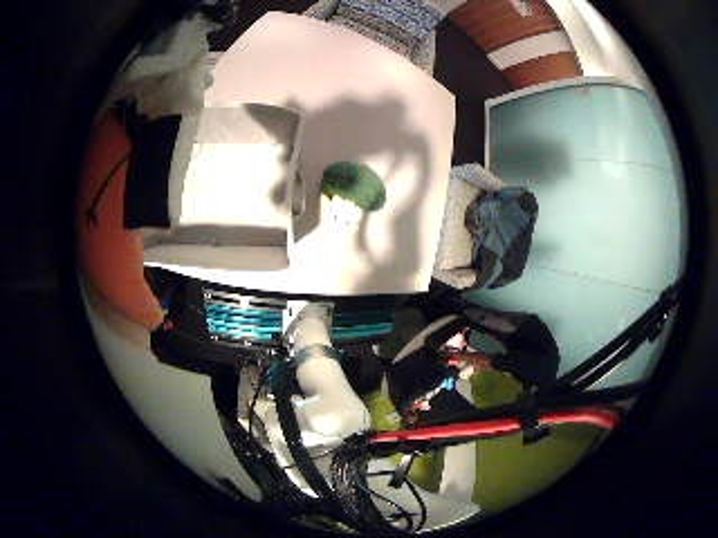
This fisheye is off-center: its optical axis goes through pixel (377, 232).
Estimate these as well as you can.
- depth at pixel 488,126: 211.2 cm
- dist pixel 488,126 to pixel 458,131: 88.6 cm
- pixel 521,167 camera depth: 167.4 cm
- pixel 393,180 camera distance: 46.3 cm
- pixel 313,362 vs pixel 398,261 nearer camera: Pixel 313,362
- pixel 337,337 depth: 46.8 cm
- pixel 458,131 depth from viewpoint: 180.8 cm
